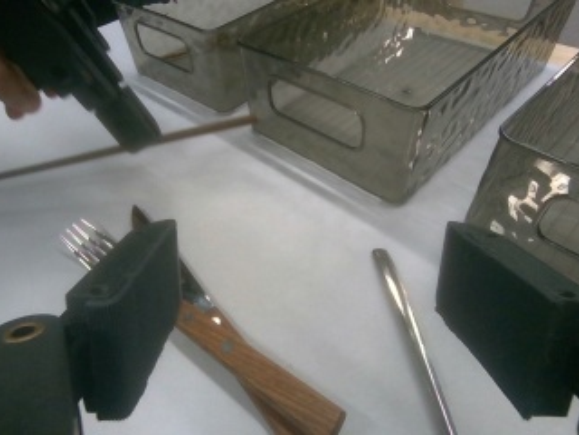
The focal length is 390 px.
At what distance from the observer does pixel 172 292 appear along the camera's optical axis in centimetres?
9.5

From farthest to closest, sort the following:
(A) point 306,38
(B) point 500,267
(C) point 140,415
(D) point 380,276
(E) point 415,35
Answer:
1. (E) point 415,35
2. (A) point 306,38
3. (D) point 380,276
4. (C) point 140,415
5. (B) point 500,267

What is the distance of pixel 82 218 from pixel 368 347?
213mm

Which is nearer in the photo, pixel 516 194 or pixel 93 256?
pixel 516 194

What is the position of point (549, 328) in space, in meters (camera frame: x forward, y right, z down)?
(0.068, 0.044, 0.019)

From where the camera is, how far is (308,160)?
1.009 feet

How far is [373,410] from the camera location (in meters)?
0.184

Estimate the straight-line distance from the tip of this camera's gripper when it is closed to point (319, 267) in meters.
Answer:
0.130

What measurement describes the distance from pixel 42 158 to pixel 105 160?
5.9 cm

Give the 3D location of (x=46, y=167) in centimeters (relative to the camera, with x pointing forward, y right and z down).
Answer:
(31.2, -20.0, -4.1)

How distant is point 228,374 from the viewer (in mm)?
197

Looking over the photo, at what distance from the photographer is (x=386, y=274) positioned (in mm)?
233

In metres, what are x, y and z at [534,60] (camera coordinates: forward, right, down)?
(0.338, 0.206, -0.132)

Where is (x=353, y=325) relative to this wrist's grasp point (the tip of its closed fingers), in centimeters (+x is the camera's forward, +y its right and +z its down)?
(10.1, 3.0, 5.1)

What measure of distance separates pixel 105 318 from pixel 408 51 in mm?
432

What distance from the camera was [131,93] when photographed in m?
0.253

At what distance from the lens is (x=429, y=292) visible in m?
0.225

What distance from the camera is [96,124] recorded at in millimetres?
358

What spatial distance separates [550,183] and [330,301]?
0.122m

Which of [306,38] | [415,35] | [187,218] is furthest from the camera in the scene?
[415,35]

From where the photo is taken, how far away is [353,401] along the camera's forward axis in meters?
0.187

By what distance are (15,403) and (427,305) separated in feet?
0.676

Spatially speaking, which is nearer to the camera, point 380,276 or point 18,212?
point 380,276

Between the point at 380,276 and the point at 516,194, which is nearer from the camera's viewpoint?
the point at 516,194

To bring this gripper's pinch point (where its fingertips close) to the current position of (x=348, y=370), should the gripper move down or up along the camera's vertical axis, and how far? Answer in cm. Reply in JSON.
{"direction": "down", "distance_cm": 7.0}

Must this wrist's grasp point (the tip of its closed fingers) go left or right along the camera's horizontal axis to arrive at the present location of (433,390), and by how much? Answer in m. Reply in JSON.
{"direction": "right", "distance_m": 0.063}

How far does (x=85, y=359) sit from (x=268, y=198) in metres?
0.221
